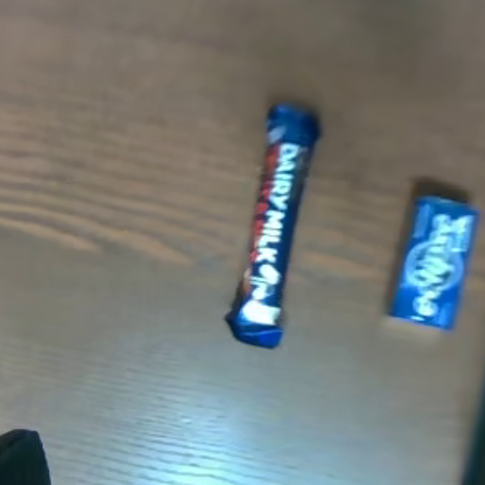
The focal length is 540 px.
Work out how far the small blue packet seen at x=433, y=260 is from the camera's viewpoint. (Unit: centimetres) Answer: Somewhere near 32.4 cm.
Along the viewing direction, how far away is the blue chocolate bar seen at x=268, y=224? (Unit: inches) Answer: About 12.6 in.
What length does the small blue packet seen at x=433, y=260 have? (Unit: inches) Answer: Around 3.1 in long.
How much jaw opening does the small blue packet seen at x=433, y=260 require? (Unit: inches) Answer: 1.5 in
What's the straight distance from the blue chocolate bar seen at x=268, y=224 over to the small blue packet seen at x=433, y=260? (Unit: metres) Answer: Roughly 0.102 m in a straight line.
